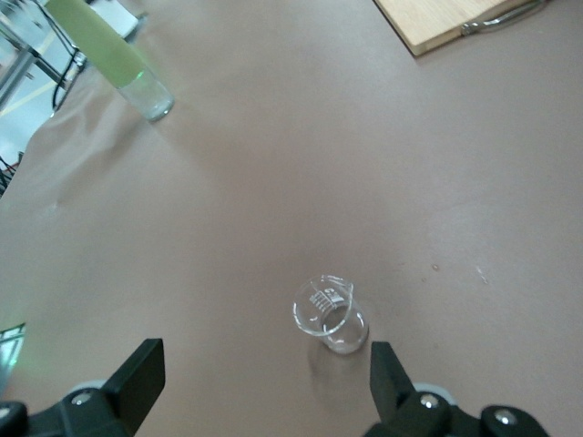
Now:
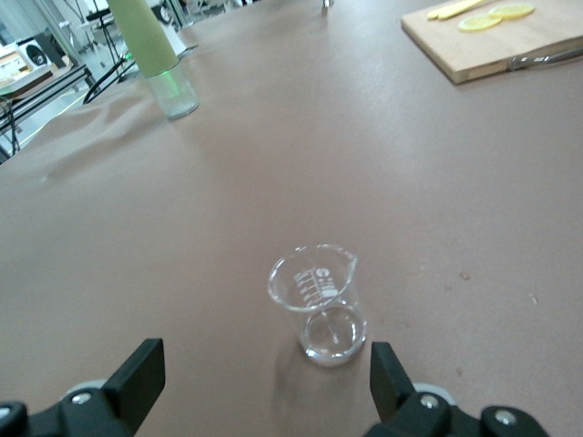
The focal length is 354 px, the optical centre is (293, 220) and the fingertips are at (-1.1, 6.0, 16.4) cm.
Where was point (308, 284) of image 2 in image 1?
[320, 299]
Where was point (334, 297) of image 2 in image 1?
[341, 301]
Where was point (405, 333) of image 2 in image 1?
[396, 322]
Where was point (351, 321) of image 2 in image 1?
[357, 314]
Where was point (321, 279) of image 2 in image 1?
[329, 294]
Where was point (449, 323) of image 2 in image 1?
[426, 310]
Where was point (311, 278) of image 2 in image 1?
[321, 294]
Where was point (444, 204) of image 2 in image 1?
[415, 200]
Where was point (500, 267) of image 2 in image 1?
[461, 256]
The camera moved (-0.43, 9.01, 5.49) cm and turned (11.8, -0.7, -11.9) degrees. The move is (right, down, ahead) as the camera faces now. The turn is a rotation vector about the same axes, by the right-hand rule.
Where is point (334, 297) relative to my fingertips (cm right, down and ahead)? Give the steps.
Same point in image 1: (341, 301)
Lens distortion: small
Corrected for the turn = (341, 301) rotated by (-11.8, 0.7, 11.9) degrees = (322, 392)
Shift in y = 392 - 297 = 95 px
Pixels from centre = 392 - 220 = 172 px
Depth = (focal length * move down - pixels from centre * move ahead) / shift = (354 * 9.01 - 172 * 5.49) / 95 = (3189.54 - 944.28) / 95 = 2245.26 / 95 = 23.6 cm
Right of the camera = (x - centre x) * depth / focal length = (334 - 293) * 23.6 / 354 = 2.7 cm
Down from the camera = (y - centre y) * depth / focal length = (297 - 220) * 23.6 / 354 = 5.1 cm
From the fingertips = (right, down, depth) - fingertips = (2.7, 5.1, 23.6) - (-1.1, 6.0, 16.4) = (3.8, -0.9, 7.2) cm
Between the fingers? no
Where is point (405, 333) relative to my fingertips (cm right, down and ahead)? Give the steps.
Same point in image 1: (396, 322)
Lens distortion: small
Corrected for the turn = (396, 322) rotated by (-11.8, 0.7, 11.9) degrees = (377, 430)
Shift in y = 430 - 333 = 97 px
Pixels from centre = 430 - 220 = 210 px
Depth = (focal length * move down - pixels from centre * move ahead) / shift = (354 * 9.01 - 210 * 5.49) / 97 = (3189.54 - 1152.9) / 97 = 2036.64 / 97 = 21.0 cm
Right of the camera = (x - centre x) * depth / focal length = (405 - 293) * 21.0 / 354 = 6.6 cm
Down from the camera = (y - centre y) * depth / focal length = (333 - 220) * 21.0 / 354 = 6.7 cm
From the fingertips = (right, down, depth) - fingertips = (6.6, 6.7, 21.0) - (-1.1, 6.0, 16.4) = (7.7, 0.7, 4.6) cm
Between the fingers? no
